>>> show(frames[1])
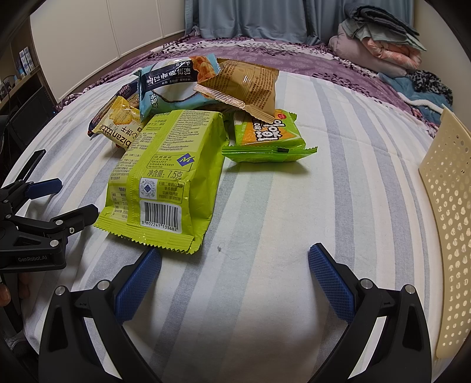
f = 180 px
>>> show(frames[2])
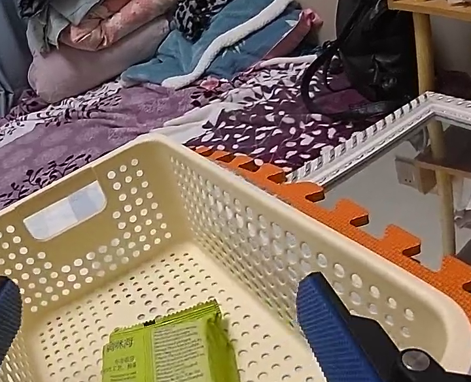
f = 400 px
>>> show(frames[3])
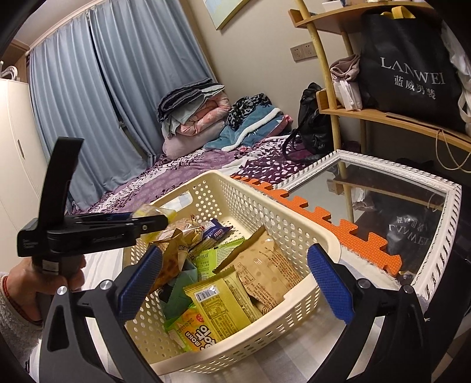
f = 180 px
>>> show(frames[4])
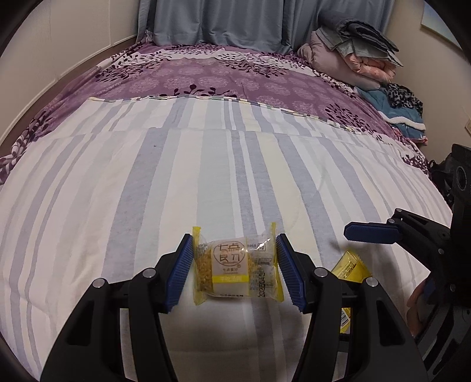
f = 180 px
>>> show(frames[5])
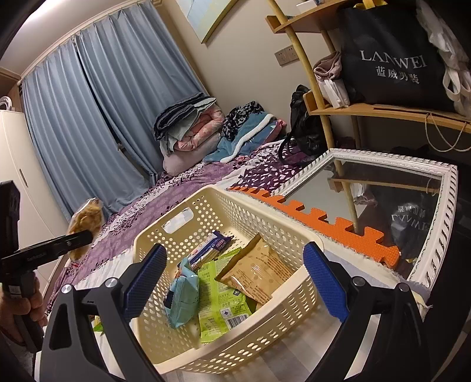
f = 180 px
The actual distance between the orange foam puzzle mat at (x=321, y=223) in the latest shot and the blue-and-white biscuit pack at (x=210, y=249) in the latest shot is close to 20.1 cm.
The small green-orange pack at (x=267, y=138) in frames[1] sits 14.3 cm from the camera.
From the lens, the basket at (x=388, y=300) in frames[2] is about 14.9 cm away.
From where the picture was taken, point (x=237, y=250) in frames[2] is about 25.9 cm away.
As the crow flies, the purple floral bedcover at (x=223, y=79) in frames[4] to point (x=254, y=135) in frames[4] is 40.3 cm.
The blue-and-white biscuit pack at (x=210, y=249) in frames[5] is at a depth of 31.9 cm.
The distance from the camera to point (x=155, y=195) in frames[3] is 92.1 cm.
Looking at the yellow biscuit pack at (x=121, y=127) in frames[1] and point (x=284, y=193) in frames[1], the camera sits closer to point (x=284, y=193) in frames[1].
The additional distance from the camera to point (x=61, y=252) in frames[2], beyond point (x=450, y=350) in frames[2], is 19.6 cm.
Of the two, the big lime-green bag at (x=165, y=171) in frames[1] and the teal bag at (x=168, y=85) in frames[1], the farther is the teal bag.
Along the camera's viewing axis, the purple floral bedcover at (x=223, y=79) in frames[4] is 52.4 cm out.
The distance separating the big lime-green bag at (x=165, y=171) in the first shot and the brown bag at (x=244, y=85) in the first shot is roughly 10.7 cm.
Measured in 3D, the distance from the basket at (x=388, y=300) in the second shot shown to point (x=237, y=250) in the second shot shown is 12.6 cm.
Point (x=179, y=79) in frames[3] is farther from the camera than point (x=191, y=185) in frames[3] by 111.9 cm.
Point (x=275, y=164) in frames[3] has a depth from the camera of 73.8 cm.
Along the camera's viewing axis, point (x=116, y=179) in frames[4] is 17.0 cm out.
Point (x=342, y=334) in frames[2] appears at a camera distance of 9.1 cm.
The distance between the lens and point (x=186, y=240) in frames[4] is 11.1 cm.
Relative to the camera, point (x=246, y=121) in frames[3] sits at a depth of 113.8 cm.
